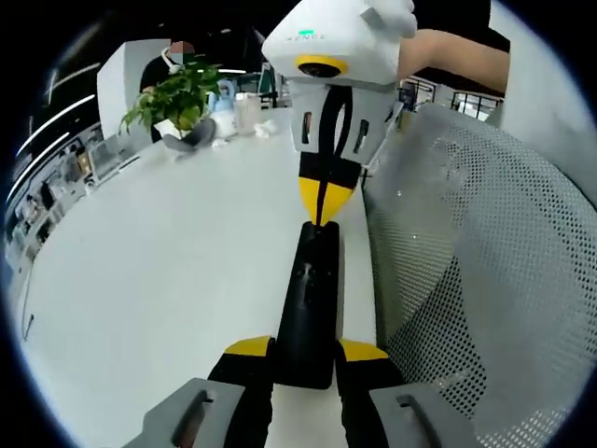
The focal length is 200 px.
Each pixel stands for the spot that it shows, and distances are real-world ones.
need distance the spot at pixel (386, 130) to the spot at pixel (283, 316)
5.9 inches.
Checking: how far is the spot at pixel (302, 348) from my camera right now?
4.1 inches.
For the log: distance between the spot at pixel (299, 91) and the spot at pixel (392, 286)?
7.4 inches.
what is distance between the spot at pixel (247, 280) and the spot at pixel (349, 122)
6.0 inches.
